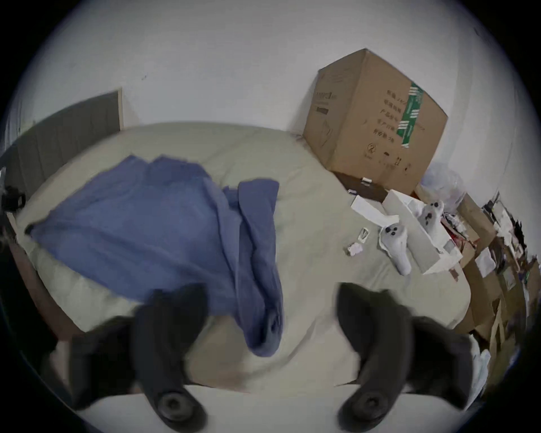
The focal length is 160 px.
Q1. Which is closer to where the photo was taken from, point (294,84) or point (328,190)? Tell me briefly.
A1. That would be point (328,190).

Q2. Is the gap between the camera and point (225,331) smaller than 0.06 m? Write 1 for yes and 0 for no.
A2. 0

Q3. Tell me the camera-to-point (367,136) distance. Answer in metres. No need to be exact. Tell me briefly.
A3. Somewhere near 0.47 m.

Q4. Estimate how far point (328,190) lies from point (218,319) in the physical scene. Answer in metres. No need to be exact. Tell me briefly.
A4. roughly 0.41 m

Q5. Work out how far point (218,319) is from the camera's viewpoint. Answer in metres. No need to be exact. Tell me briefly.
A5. I'd estimate 0.16 m.

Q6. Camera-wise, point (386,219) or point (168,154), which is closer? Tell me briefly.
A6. It looks like point (386,219) is nearer.

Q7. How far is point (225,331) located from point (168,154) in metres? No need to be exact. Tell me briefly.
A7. Somewhere around 0.54 m.

